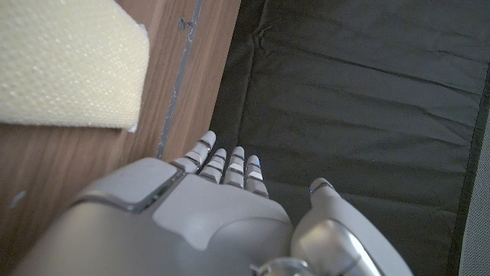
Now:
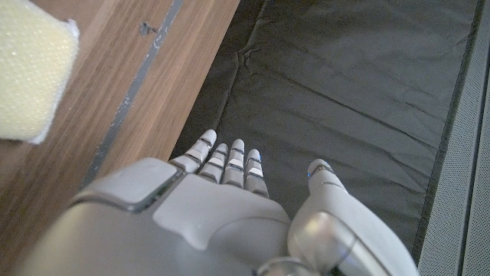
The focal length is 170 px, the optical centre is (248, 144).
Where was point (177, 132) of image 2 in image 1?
[207, 122]
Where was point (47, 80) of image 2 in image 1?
[137, 76]
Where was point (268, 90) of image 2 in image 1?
[286, 66]
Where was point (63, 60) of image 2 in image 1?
[144, 59]
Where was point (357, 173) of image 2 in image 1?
[390, 135]
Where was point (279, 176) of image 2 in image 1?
[309, 150]
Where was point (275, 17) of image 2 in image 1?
out of view
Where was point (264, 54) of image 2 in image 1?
[278, 30]
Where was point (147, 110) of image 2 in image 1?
[187, 102]
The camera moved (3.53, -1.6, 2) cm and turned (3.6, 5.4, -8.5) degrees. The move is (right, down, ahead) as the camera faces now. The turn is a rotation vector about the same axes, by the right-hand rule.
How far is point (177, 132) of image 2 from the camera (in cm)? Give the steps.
Same point in image 1: (207, 122)
Lens distortion: small
Without the rotation = (207, 122) rotated by (-3.6, -5.4, 8.5) degrees = (193, 125)
Disparity in x = 193 - 177 = 16 px
Pixels from centre = 193 - 248 = -55 px
Depth = (focal length · move right - pixels from centre · move ahead) / disparity = (170 · 3.53 - (-55) · 2) / 16 = (600.1 - (-110)) / 16 = 710.1 / 16 = 44.4 cm
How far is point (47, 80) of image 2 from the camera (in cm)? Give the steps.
Same point in image 1: (137, 76)
Lens distortion: small, but non-square pixels can throw off triangulation
Depth by eye ≈ 10.6 cm
